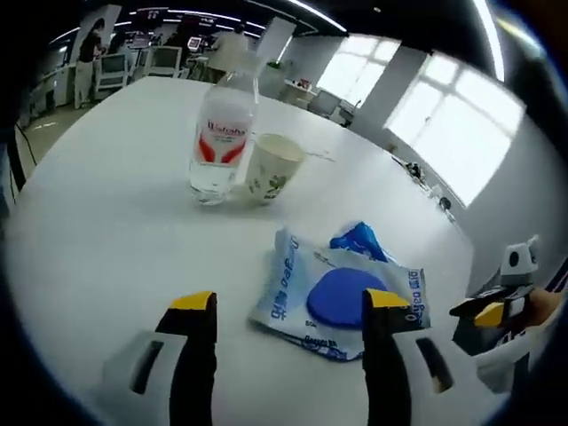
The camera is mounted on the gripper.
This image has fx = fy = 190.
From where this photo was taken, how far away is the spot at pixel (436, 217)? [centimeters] 76.4 cm
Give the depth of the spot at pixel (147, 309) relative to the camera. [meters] 0.105 m
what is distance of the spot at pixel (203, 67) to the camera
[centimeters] 195.7 cm
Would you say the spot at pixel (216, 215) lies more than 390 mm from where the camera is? No
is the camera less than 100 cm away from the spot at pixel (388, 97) No
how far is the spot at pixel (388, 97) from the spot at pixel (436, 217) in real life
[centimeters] 254.9 cm
